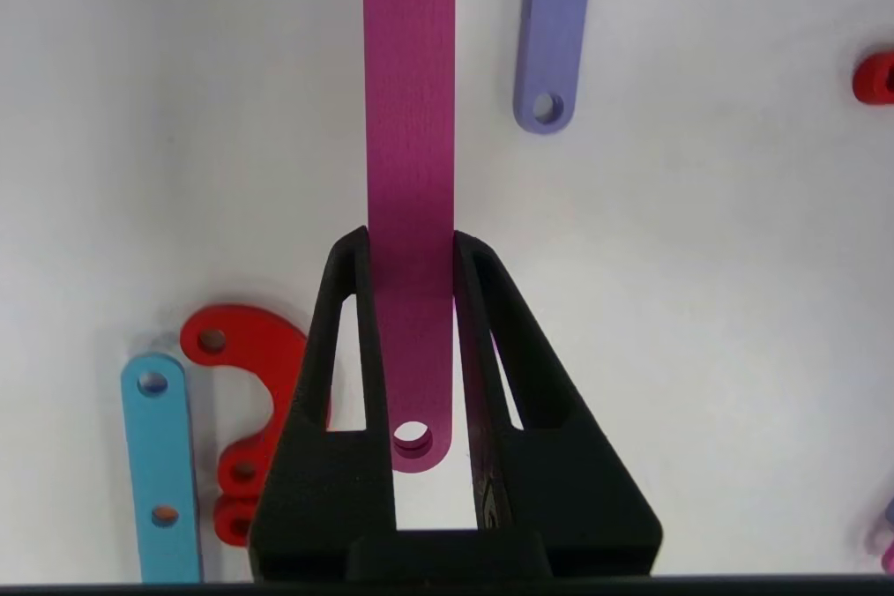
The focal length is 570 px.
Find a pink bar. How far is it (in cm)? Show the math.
Pixel: (422, 175)
Edges: (368, 217), (453, 217)
Span in the image = 453 - 368 = 85 px
Real span ≈ 1.8 cm
Distance from the camera = focal length × real span / span in the image = 570 × 1.8 / 85 = 12.1 cm
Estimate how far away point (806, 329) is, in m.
0.22
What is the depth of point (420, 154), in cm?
12.0
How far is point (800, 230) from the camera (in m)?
0.21
